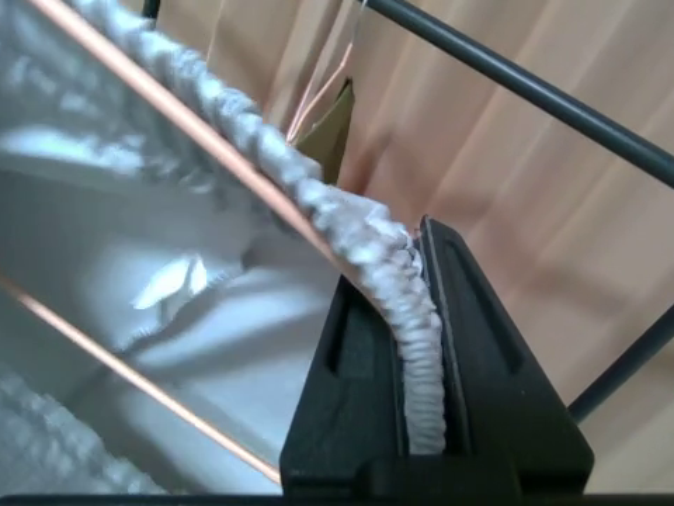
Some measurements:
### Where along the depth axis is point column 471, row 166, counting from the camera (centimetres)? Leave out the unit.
63.8

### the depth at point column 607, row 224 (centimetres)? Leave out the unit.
58.2

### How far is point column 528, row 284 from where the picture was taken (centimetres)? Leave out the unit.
66.9

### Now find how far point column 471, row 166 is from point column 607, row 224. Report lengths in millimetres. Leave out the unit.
194

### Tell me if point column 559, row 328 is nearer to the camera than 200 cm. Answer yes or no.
yes

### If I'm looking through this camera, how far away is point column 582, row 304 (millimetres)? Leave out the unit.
642

